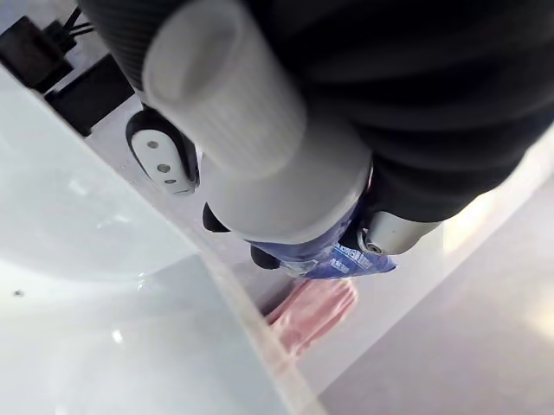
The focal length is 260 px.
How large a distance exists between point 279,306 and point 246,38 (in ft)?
2.252

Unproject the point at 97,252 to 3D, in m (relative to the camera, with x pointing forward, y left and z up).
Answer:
(0.274, 0.195, -0.037)

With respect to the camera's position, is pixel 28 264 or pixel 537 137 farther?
pixel 28 264

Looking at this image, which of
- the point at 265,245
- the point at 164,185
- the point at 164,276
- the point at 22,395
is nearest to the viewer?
the point at 265,245

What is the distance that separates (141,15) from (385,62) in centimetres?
4.5

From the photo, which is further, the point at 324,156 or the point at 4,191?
the point at 4,191

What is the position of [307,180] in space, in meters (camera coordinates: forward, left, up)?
(0.067, -0.006, 0.009)

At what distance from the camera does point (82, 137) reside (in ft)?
0.793

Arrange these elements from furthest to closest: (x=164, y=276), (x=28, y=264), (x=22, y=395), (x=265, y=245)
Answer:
(x=164, y=276) > (x=28, y=264) > (x=22, y=395) > (x=265, y=245)

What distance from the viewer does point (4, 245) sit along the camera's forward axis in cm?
22.1

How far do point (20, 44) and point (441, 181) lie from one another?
0.318m

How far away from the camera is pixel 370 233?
0.346ft

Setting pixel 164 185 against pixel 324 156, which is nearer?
pixel 324 156

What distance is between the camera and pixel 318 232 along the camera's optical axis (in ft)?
0.238

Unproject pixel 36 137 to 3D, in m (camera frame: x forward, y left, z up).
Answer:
(0.217, 0.206, 0.065)

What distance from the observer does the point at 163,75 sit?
5.0 centimetres

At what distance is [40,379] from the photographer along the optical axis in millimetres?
201

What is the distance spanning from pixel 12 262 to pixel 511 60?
33.9 centimetres

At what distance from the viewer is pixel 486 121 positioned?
0.166 ft

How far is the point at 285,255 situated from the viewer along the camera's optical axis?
9.3cm

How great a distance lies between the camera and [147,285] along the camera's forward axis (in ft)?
1.017

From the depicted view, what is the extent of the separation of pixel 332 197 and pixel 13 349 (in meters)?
0.291

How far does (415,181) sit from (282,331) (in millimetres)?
671
